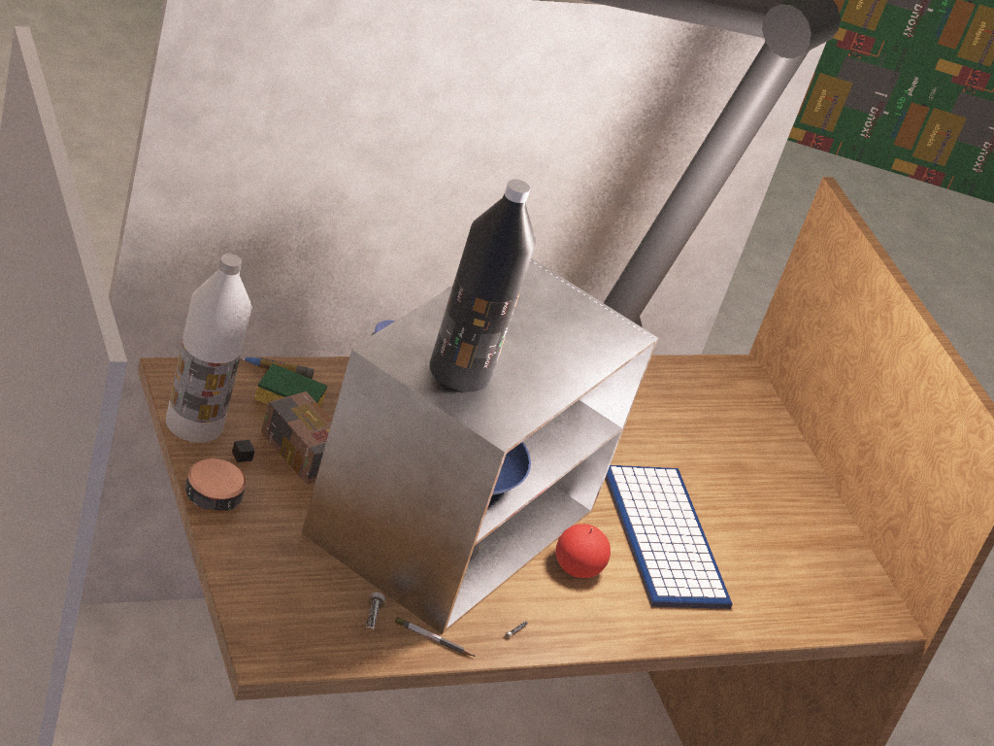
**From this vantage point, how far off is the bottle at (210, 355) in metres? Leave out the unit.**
3.15

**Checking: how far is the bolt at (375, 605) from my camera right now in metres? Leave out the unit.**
3.05

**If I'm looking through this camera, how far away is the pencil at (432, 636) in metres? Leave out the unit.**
3.05

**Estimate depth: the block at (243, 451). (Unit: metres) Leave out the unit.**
3.23

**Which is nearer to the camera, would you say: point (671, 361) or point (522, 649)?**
point (522, 649)

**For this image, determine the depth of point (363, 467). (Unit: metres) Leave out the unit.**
3.02

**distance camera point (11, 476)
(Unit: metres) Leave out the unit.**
2.98

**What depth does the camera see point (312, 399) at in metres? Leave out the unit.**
3.30

